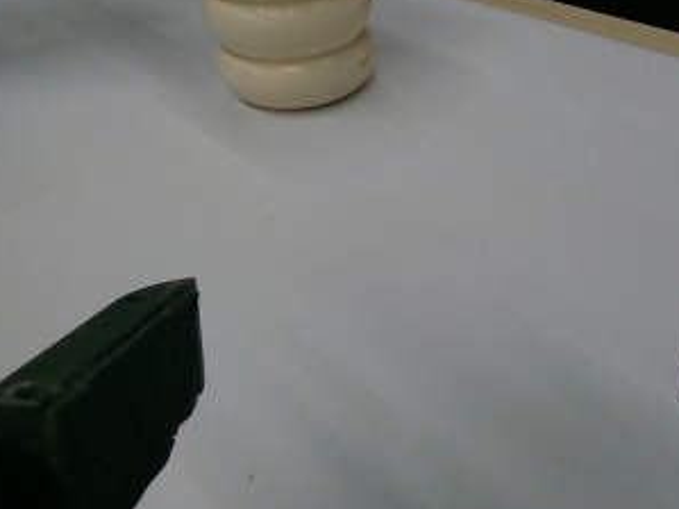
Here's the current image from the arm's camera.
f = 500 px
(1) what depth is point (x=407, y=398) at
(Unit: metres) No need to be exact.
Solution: 0.17
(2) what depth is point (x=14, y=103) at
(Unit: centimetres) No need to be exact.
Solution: 36
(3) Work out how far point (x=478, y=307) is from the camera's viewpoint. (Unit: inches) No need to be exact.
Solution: 8
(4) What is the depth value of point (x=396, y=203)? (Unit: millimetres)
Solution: 247
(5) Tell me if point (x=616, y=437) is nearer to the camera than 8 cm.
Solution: No.
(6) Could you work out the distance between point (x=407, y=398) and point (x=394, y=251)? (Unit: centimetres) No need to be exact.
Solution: 7
